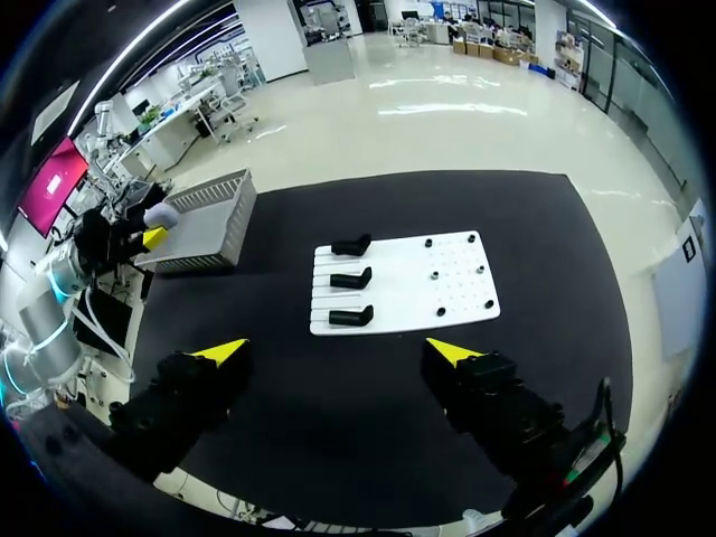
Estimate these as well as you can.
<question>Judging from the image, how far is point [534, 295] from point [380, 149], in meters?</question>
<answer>~1.768 m</answer>
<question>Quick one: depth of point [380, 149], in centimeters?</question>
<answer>The camera is 177.4 cm from point [380, 149].</answer>
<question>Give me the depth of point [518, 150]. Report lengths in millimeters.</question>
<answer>1455 mm.</answer>
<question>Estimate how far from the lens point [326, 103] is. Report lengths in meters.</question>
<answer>Its depth is about 2.536 m.</answer>
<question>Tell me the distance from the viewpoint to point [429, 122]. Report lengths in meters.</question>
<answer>Depth: 1.859 m.</answer>
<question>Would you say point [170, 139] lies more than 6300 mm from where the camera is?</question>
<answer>no</answer>
